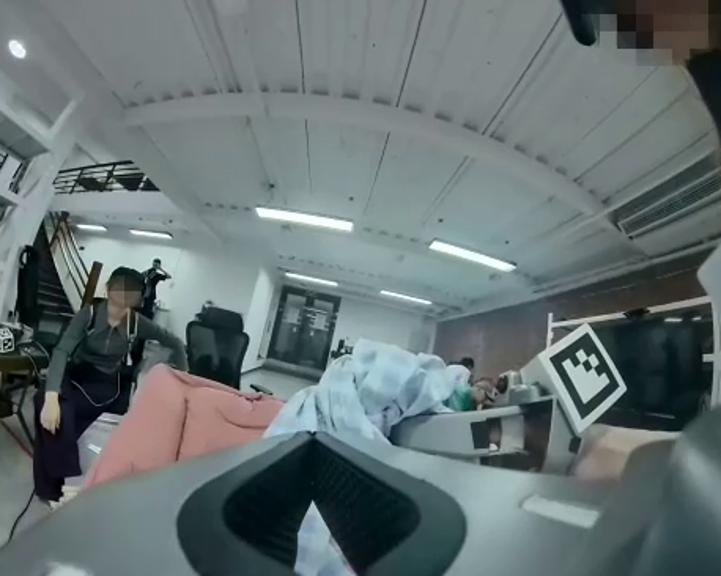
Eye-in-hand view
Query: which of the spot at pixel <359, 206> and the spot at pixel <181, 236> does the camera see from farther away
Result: the spot at pixel <181, 236>
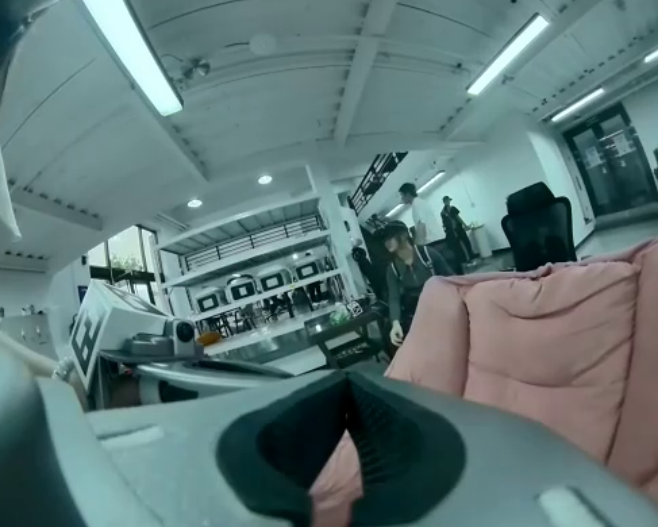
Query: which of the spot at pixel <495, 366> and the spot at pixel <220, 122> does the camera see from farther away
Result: the spot at pixel <220, 122>
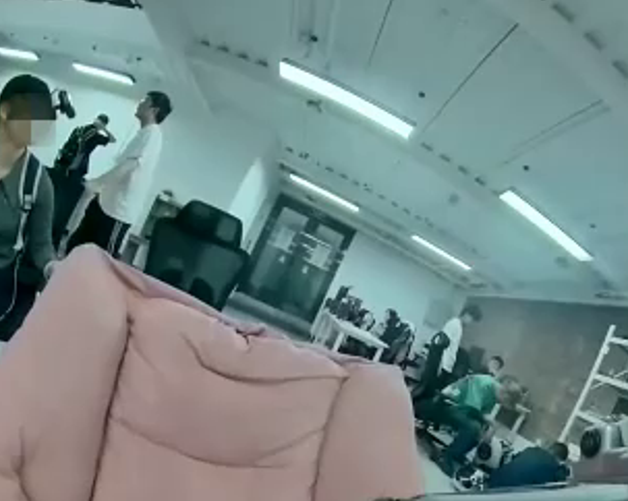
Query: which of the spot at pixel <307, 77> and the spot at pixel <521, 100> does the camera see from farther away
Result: the spot at pixel <307, 77>
